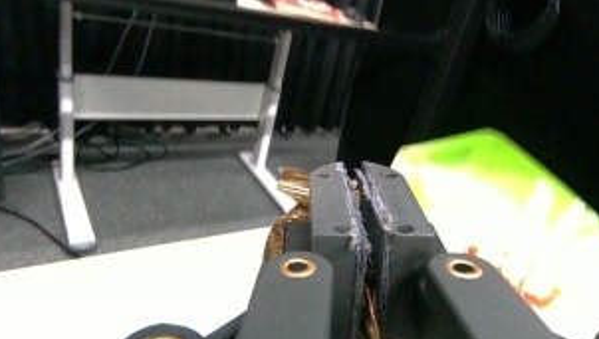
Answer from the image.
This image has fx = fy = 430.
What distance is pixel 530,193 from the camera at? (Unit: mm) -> About 190 millimeters.
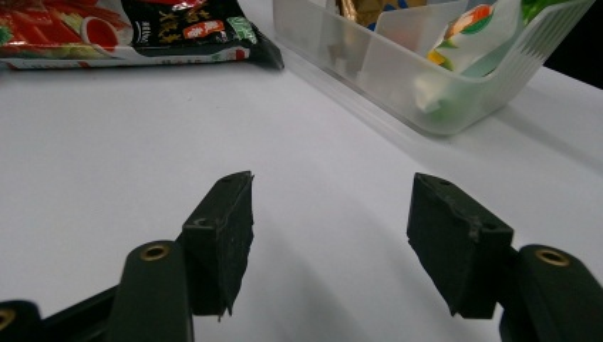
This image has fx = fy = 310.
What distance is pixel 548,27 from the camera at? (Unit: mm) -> About 185 millimeters.
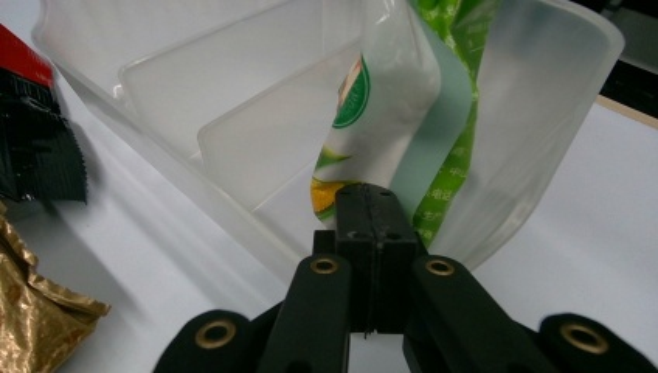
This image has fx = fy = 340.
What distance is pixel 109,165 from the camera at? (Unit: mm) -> About 183 millimeters.
